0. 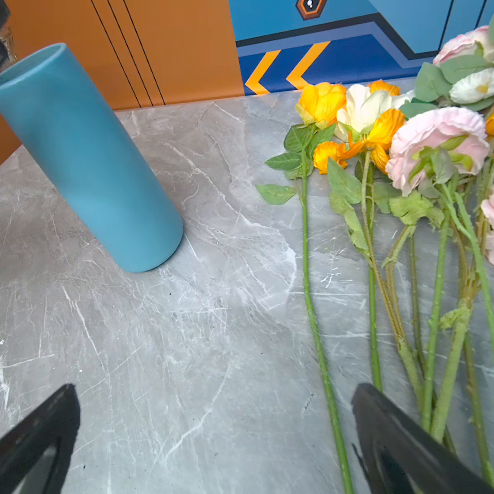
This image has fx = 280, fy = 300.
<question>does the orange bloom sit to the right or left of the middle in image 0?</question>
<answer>right</answer>
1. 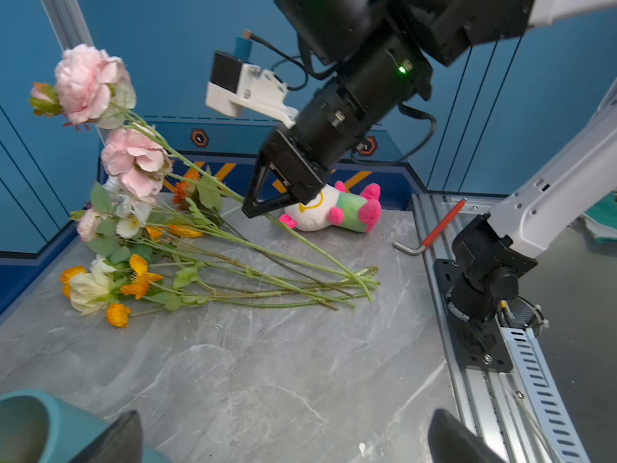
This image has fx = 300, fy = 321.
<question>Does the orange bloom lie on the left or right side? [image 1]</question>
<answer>left</answer>
